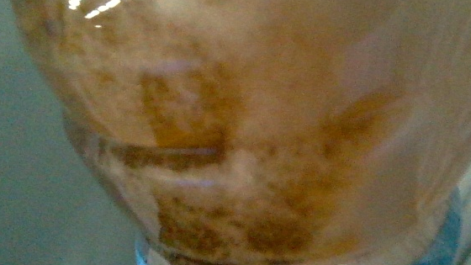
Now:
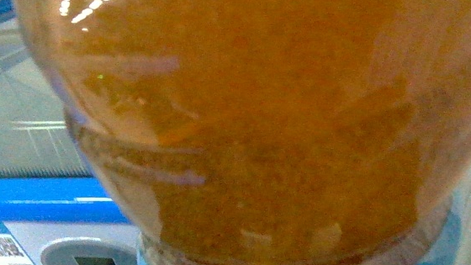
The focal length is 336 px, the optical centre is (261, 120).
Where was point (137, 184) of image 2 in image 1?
moved
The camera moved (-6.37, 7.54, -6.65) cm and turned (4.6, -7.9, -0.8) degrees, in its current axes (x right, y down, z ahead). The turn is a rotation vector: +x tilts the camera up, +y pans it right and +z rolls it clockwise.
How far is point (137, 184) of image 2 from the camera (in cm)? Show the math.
Same point in image 1: it moved, so can't triangulate
Depth by eye ~ 13.9 cm
